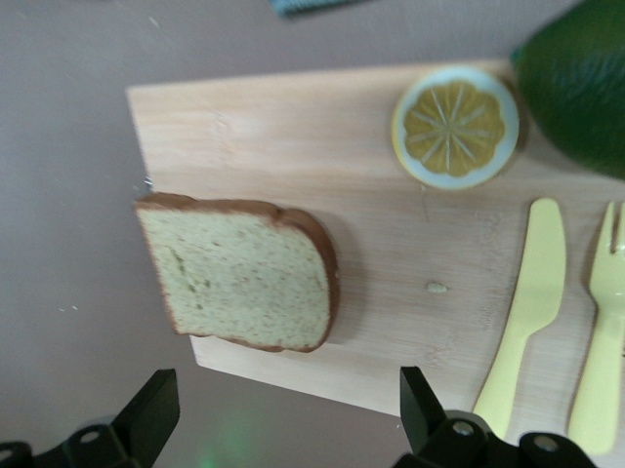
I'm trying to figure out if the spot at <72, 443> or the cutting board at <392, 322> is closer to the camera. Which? spot at <72, 443>
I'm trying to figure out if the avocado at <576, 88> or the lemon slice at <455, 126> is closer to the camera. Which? avocado
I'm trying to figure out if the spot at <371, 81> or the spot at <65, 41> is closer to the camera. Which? spot at <371, 81>
